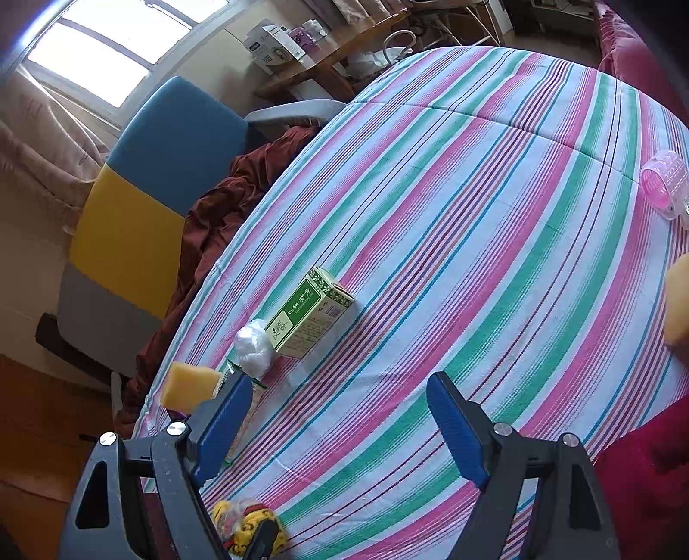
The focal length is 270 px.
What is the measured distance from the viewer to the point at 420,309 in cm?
17.8

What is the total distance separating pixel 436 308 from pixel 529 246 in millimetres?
81

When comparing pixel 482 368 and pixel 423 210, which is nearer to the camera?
pixel 482 368

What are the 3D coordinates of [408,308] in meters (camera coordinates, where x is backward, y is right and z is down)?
(-0.183, 0.049, 0.006)

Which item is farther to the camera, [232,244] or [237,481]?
[232,244]

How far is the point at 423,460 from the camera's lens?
13.8 cm

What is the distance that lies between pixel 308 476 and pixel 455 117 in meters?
0.373

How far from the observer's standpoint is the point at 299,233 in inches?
11.20

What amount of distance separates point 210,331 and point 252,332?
0.150 m

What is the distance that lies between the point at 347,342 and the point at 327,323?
23 mm

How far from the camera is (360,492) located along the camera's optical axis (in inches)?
5.91

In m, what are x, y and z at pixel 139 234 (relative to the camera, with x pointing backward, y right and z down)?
(-0.674, -0.660, -0.218)

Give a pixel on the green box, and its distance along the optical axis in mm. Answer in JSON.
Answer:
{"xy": [308, 319], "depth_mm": 198}

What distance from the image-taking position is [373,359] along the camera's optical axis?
186 mm

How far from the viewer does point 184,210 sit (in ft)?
2.358

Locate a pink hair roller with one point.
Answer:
(665, 188)

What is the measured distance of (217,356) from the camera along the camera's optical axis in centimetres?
29.9

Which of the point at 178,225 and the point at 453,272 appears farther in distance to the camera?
the point at 178,225

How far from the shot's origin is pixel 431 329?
0.169 meters
